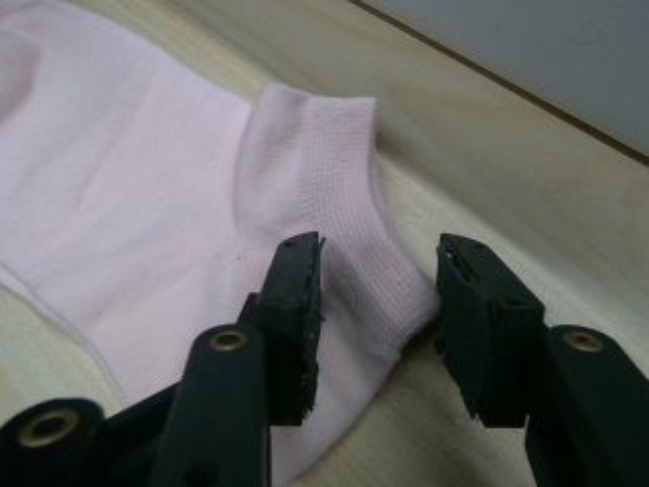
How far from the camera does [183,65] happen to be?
14.8cm

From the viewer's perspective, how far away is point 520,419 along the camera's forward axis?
7.2 centimetres

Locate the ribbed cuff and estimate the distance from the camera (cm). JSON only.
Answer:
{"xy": [355, 244], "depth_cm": 9.9}

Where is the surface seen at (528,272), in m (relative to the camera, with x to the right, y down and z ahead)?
(0.053, 0.008, 0.112)

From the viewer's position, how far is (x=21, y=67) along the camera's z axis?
151mm

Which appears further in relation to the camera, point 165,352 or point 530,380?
point 165,352

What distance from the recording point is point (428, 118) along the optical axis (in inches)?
5.27

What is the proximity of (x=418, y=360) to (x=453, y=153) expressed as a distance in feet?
0.209

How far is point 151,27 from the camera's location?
0.536 ft

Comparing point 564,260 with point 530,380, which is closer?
point 530,380

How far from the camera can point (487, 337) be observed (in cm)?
7.0

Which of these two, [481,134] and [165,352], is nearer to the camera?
[165,352]

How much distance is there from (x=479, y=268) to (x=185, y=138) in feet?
0.307

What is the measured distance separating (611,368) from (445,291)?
0.033 m

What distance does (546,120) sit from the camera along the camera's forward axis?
128 millimetres

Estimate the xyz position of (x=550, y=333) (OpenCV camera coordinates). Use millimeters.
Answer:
(36, 14, 68)

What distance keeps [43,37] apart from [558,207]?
7.11 inches

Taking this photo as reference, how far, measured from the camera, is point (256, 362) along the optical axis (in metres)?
0.063
